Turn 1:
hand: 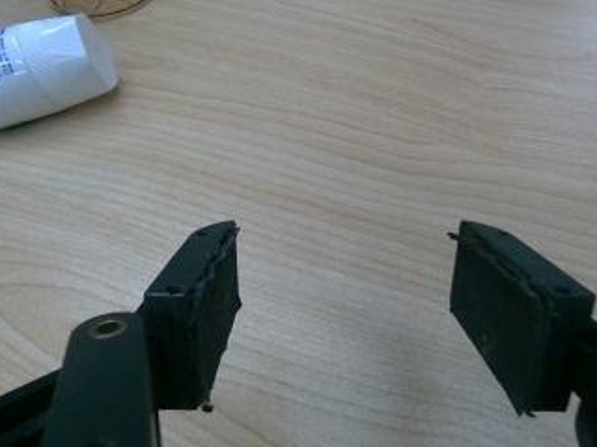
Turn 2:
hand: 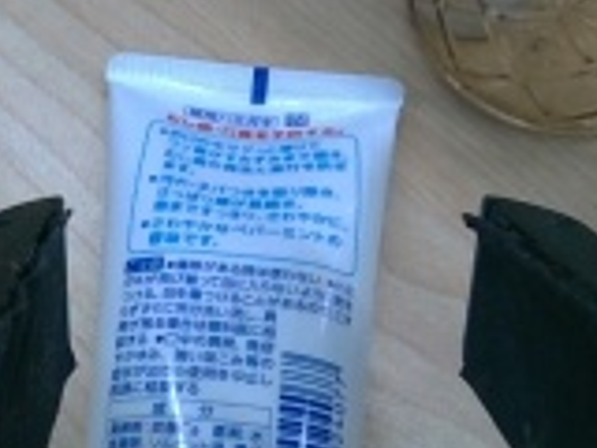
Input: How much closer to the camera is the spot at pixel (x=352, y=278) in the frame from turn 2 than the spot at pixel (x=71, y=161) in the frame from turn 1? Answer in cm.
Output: 3.8 cm
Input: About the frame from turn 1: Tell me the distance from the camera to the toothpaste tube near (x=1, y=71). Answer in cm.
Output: Approximately 17.7 cm
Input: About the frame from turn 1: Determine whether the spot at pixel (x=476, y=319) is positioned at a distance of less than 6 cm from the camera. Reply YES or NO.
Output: NO
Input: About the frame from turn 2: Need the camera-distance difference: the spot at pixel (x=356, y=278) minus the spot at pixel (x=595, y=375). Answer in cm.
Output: Approximately 7.4 cm
